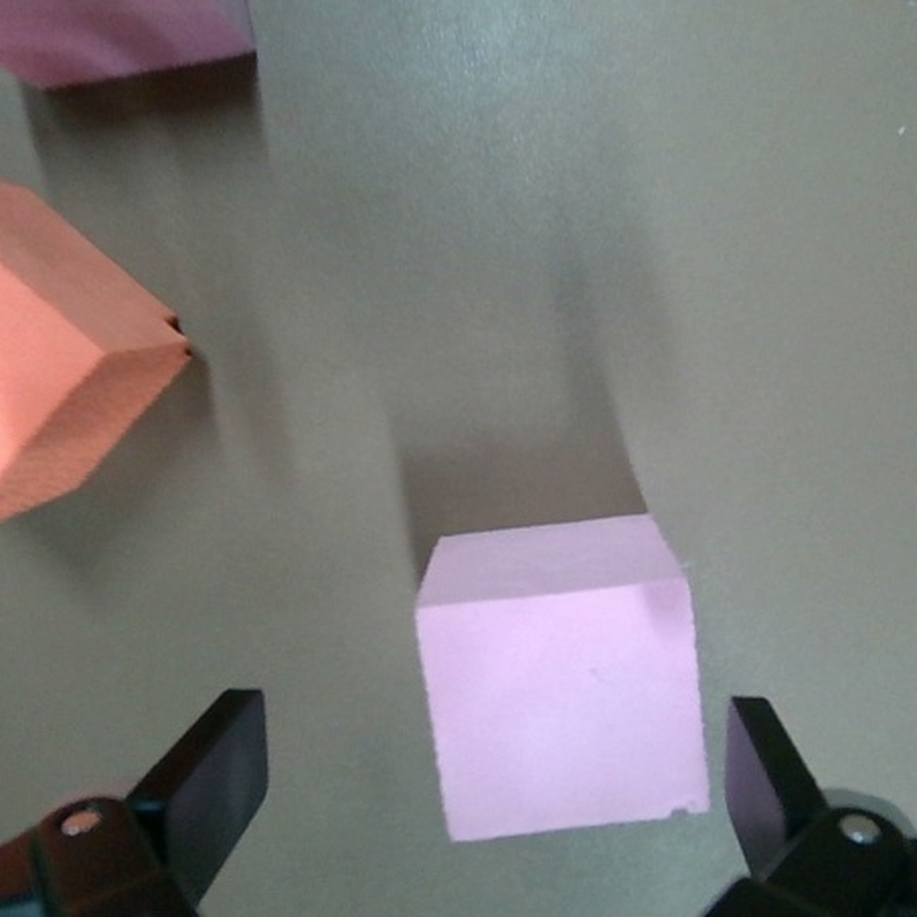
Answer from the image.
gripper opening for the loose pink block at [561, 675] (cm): 6.2
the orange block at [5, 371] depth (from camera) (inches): 6.4
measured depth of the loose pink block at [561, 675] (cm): 17.9
